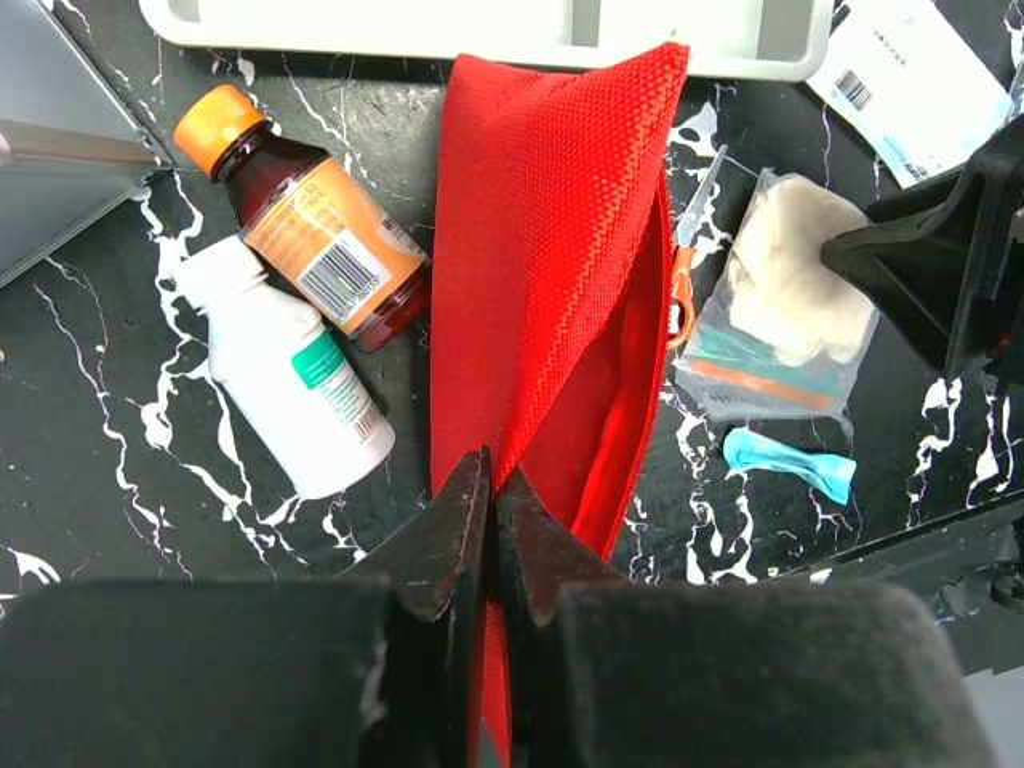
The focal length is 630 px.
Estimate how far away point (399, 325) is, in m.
0.226
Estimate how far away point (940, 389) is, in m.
0.326
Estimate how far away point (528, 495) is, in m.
0.114
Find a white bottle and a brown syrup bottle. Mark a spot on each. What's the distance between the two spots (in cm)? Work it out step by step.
White bottle: at (296, 376), depth ≈ 22.4 cm
Brown syrup bottle: at (312, 240), depth ≈ 21.1 cm
Offset in the image plane ≈ 4.6 cm
Depth offset = 22.4 - 21.1 = 1.3 cm
Straight-line distance = √(offset in the image plane² + depth offset²) = √(4.6² + 1.3²) = 4.8 cm
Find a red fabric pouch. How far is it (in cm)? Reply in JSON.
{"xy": [552, 272], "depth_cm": 11.4}
